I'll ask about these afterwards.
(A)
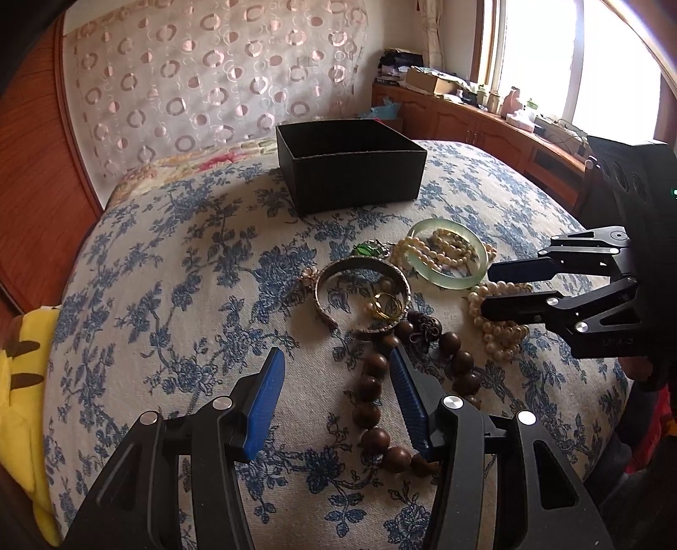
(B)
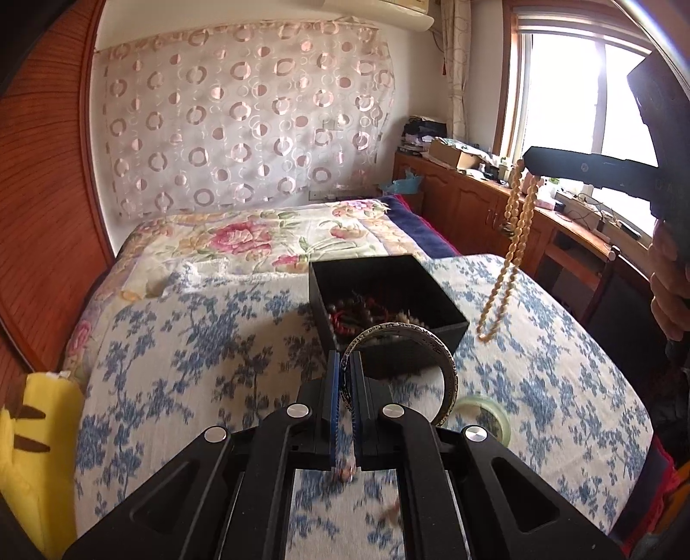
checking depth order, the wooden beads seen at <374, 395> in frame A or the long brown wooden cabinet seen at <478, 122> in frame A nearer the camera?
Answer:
The wooden beads.
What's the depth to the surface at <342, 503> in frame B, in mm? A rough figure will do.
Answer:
Roughly 146 mm.
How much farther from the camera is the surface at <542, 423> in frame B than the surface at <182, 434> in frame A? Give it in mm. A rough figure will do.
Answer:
130 mm.
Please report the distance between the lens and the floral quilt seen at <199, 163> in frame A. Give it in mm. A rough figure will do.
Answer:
Roughly 1015 mm.
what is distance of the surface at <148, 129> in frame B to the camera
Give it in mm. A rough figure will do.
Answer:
Roughly 1217 mm.
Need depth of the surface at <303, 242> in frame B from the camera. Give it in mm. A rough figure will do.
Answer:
Roughly 1065 mm.
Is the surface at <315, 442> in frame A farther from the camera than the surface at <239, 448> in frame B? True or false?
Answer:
True.
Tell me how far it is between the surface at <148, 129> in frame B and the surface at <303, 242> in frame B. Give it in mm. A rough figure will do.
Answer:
Roughly 1552 mm.
